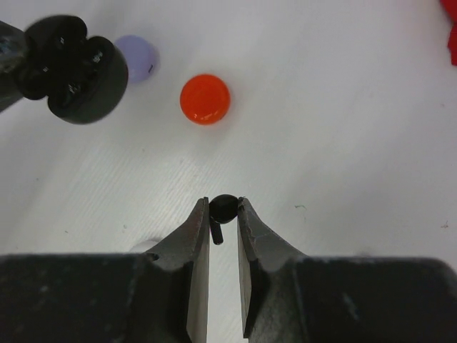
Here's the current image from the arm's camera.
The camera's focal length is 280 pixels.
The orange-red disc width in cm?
4.7
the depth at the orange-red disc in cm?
26.3
